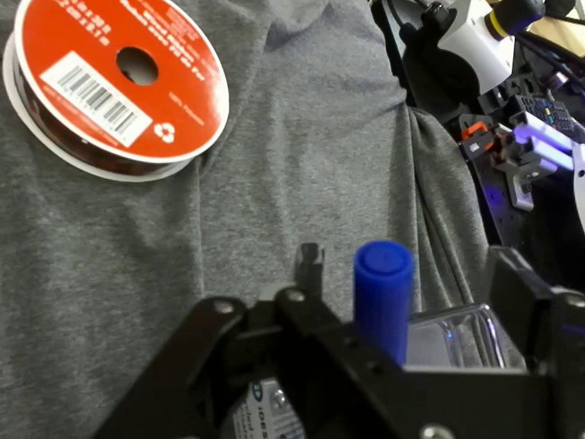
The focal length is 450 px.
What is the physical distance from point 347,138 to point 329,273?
11.0 cm

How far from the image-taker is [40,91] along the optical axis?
7.54 inches

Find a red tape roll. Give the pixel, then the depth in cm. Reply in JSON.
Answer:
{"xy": [116, 93], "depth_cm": 21.3}

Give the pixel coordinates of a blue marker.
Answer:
[384, 293]

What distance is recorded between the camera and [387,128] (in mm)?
370

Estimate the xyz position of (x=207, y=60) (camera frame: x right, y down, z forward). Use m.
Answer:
(-0.046, -0.087, 0.250)

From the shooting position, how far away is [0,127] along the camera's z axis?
0.662ft

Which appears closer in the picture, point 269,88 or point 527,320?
point 527,320

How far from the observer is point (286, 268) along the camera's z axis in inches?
10.50

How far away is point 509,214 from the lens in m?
0.44

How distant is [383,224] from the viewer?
33.0 centimetres

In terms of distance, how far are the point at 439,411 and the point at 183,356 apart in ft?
0.18

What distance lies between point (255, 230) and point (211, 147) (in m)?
0.05

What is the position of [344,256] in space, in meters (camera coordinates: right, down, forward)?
(0.035, 0.025, 0.297)

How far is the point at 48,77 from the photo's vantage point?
19.5 cm

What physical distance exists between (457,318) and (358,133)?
181 mm

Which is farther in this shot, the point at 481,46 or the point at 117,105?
the point at 481,46

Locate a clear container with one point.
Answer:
(459, 313)

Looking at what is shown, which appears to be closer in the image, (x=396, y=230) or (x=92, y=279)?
(x=92, y=279)

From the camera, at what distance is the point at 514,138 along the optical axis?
43.6cm
